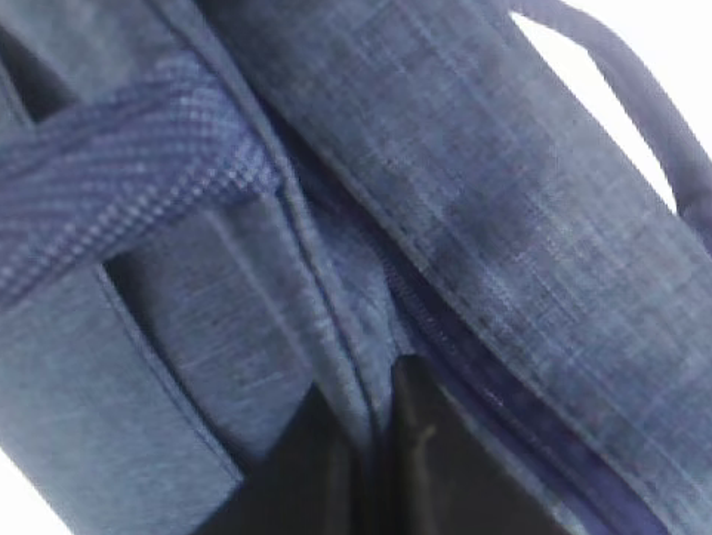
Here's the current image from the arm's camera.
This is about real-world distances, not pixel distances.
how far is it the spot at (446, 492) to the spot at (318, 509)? 14 millimetres.
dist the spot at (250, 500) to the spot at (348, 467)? 14 millimetres.
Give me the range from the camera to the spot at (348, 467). 88 millimetres.
